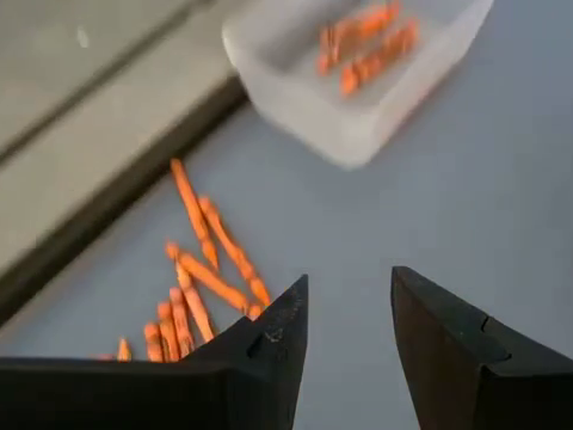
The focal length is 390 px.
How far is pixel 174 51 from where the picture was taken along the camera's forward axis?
5.193 ft

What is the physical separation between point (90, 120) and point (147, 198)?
1375 millimetres

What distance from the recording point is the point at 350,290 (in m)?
0.244

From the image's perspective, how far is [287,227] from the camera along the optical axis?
10.59 inches

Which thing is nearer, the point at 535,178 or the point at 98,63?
the point at 535,178

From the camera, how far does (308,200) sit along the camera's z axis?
10.90 inches

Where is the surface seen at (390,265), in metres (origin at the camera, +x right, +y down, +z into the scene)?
(0.068, 0.033, 0.248)

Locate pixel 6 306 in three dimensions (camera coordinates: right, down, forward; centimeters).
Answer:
(-18.1, 5.9, 25.7)

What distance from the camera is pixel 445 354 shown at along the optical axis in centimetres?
6.8

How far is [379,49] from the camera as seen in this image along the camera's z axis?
32.7 centimetres

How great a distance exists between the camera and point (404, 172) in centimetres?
27.8

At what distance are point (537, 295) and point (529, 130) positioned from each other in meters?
0.129

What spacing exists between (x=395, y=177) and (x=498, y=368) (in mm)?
233

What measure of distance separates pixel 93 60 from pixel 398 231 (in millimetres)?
1729

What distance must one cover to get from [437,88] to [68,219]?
0.295 meters

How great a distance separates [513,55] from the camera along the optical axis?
1.038ft

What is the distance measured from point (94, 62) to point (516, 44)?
1.679 m

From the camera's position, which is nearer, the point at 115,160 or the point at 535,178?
the point at 535,178

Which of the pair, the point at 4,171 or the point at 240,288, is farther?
the point at 4,171

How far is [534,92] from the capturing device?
29.7 centimetres

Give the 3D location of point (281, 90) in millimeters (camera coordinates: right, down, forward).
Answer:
(-3, -81, 254)

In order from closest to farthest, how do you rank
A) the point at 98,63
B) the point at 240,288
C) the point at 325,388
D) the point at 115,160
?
the point at 325,388 < the point at 240,288 < the point at 115,160 < the point at 98,63

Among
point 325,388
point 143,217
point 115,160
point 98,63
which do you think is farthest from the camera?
point 98,63
